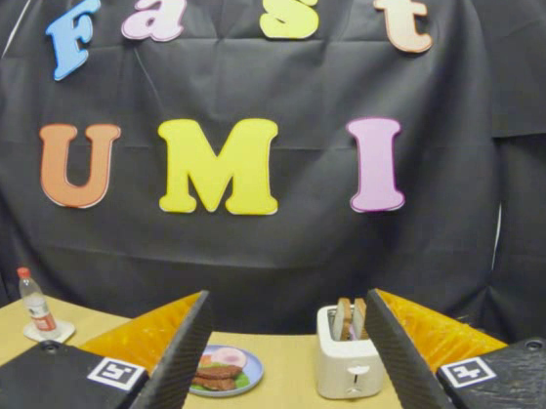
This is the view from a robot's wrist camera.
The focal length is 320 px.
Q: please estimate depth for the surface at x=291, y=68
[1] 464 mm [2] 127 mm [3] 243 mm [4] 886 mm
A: 4
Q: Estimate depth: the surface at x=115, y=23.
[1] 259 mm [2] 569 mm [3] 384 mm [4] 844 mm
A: 4
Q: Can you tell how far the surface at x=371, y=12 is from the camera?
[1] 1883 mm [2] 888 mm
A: 2
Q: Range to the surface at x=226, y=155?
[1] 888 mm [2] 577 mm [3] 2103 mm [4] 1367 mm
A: 1
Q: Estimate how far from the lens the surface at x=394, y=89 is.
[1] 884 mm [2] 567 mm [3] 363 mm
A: 1
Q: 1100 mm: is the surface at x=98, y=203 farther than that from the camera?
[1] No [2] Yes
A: 1
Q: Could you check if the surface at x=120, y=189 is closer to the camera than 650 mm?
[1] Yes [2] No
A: 2
